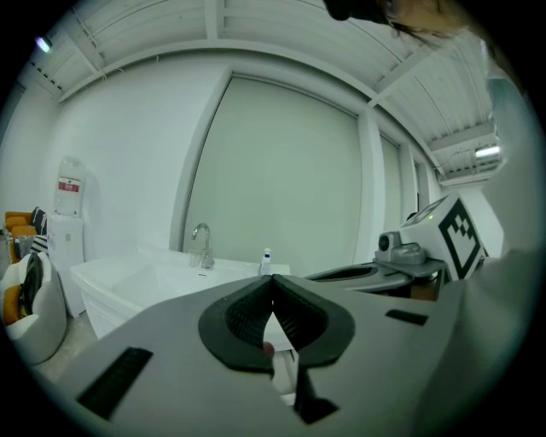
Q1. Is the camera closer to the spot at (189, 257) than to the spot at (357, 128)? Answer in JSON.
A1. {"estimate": true}

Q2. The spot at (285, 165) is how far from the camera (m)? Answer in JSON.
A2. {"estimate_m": 0.986}

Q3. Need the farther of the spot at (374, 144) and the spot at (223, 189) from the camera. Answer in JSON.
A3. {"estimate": "spot at (374, 144)"}

